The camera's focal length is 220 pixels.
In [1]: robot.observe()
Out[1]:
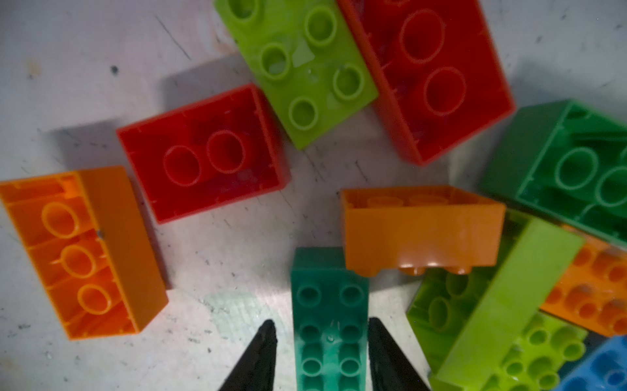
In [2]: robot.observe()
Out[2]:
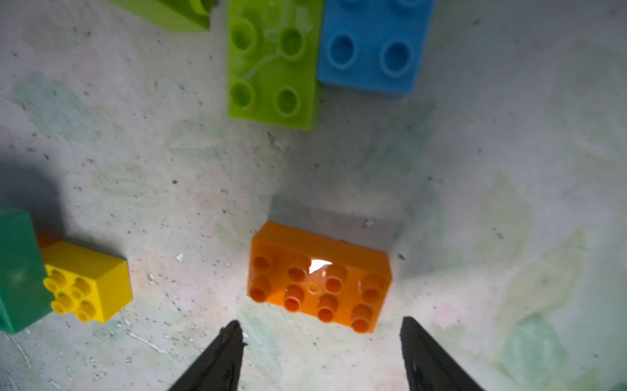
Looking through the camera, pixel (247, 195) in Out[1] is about 3.1 inches away.
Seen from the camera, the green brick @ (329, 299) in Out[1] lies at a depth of 3.5 inches.
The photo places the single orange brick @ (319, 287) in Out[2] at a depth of 4.0 inches.
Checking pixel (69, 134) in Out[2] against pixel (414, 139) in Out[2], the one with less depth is pixel (414, 139) in Out[2].
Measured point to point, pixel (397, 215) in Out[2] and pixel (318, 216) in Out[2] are 1.5 inches apart.
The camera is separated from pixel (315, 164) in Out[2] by 4.0 inches.
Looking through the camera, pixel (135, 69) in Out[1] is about 3.6 inches away.
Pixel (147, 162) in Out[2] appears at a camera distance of 4.7 inches.
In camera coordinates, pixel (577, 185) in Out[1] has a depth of 2.9 inches.
